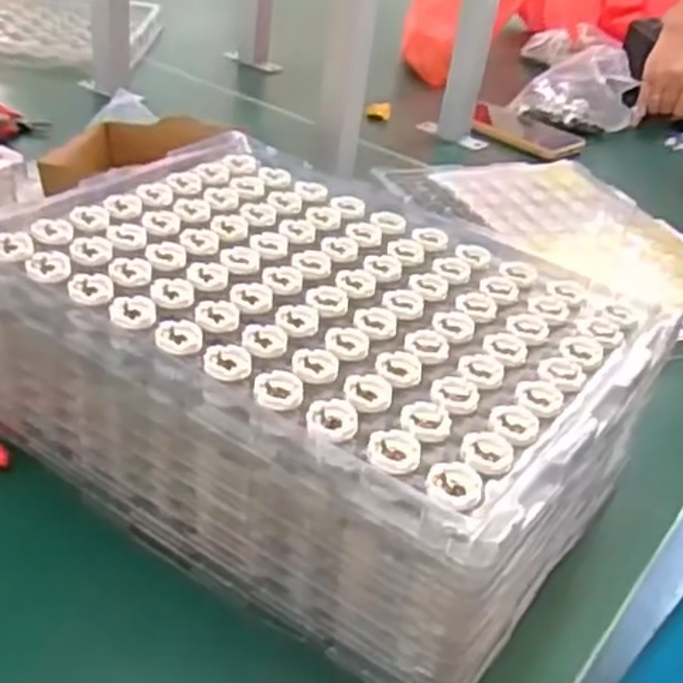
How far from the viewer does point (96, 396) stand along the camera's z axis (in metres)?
0.443

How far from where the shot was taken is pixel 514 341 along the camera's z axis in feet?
1.528

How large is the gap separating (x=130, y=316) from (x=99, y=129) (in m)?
0.448

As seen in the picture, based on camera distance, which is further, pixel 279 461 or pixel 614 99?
pixel 614 99

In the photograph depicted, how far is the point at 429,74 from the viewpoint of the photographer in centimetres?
126.9

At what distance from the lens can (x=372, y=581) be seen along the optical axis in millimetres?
378

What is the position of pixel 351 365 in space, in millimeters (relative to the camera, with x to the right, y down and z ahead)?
(4, 12, 428)

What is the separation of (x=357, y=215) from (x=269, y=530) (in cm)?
25.2

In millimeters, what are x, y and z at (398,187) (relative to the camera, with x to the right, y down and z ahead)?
(57, -156, 901)

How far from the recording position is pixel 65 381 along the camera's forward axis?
448mm

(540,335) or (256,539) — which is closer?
(256,539)

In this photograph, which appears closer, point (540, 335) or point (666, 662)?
point (540, 335)

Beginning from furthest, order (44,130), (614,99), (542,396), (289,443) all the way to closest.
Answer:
1. (614,99)
2. (44,130)
3. (542,396)
4. (289,443)

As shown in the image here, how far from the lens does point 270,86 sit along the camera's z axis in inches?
48.44

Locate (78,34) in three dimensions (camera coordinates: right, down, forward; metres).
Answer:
(-0.358, -0.414, 1.189)

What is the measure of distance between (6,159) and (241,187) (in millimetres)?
201

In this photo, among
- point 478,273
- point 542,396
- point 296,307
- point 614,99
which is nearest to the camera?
point 542,396

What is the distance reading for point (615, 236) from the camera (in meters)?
0.859

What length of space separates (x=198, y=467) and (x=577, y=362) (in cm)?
20.3

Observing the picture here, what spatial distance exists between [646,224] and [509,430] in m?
0.547

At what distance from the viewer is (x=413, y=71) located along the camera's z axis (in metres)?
1.285

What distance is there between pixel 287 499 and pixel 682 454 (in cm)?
34.0

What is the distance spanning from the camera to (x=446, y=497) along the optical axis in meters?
0.360
